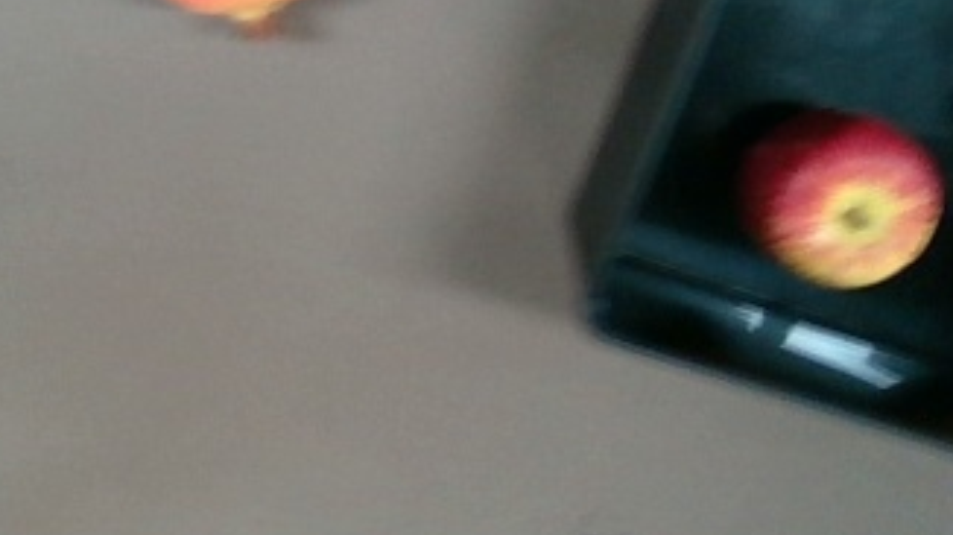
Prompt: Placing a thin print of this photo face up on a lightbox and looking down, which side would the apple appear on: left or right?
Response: right

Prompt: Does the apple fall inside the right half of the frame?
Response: yes

